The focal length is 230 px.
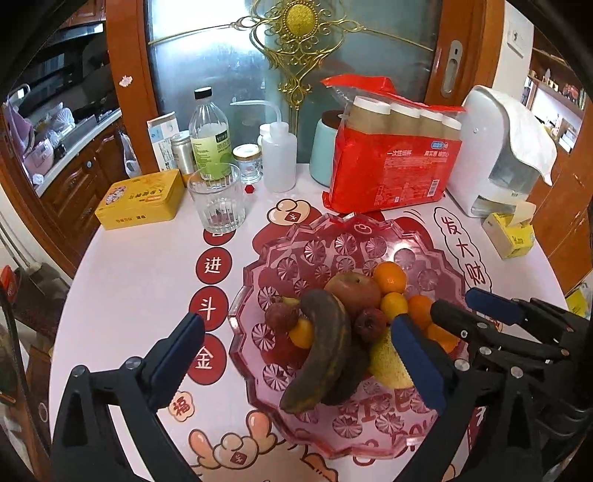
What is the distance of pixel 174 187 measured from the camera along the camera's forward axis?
0.375m

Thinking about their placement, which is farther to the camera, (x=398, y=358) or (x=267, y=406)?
(x=398, y=358)

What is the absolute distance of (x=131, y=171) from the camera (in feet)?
3.904

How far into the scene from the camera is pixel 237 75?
351 millimetres

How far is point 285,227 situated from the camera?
0.366 m

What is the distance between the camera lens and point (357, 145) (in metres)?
0.288

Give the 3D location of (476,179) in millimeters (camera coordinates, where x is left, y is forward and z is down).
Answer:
(-376, 345, -149)

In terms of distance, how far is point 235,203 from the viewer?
0.333 m

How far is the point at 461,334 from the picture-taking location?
4.22 inches

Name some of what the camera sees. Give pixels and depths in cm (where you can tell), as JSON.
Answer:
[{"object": "yellow tissue box", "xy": [513, 232]}, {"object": "yellow tin", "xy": [143, 200], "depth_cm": 33.4}, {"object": "yellow pear", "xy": [389, 362], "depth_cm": 18.4}, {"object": "pink glass fruit bowl", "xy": [256, 293]}, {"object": "red apple", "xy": [354, 291], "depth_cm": 23.2}, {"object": "dark overripe banana", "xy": [326, 345], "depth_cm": 16.7}]

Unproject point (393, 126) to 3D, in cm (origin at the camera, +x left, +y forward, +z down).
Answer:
(-14.6, 28.1, -18.5)

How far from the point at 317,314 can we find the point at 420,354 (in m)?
0.128

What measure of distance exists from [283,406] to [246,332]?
0.077 metres

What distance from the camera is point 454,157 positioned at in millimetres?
342

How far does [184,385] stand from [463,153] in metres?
0.636

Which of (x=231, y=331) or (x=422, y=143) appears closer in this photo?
(x=231, y=331)

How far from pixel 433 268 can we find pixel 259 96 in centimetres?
45.3

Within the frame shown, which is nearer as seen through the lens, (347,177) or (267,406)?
(267,406)
